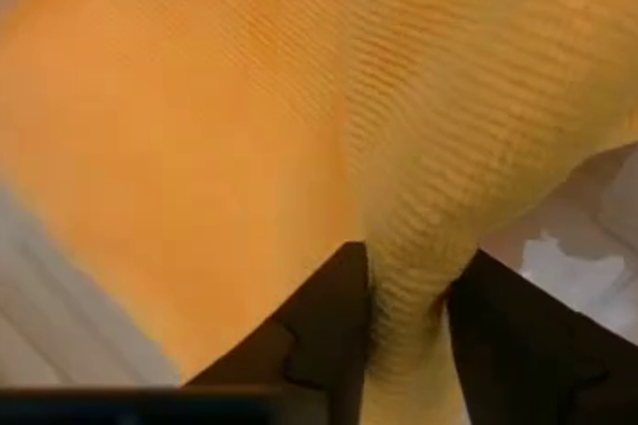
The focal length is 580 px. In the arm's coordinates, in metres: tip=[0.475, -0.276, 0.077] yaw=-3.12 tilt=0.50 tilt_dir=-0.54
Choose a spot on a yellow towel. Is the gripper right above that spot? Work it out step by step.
Yellow towel: pixel (325, 36)
Going straight down, the gripper lands at: (414, 261)
Offset right in the image ≈ -0.041 m
Offset up in the image ≈ 0.048 m
Image right, in the arm's axes = (cos(yaw), sin(yaw)) = (cos(-3.12), sin(-3.12)) = (-1.000, -0.022)
Image up, in the arm's axes = (-sin(yaw), cos(yaw)) = (0.022, -1.000)
Move = offset right · image right + offset up · image up = -0.041 · (-1.000, -0.022) + 0.048 · (0.022, -1.000) = (0.042, -0.047) m
Goal = tip + move = (0.475, -0.276) + (0.042, -0.047) = (0.517, -0.323) m
Distance to move = √(0.042² + (-0.047)²) = 0.063 m
Lined up (within 0.02 m)? 0.063 ≥ 0.02, so no
